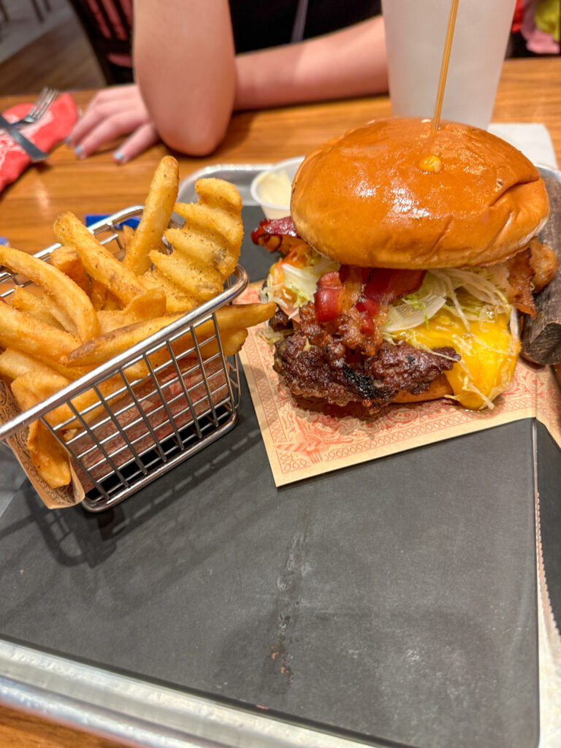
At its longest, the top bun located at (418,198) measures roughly 0.109 meters.
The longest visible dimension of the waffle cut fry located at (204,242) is 0.055 meters.
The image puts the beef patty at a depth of 0.279 meters.
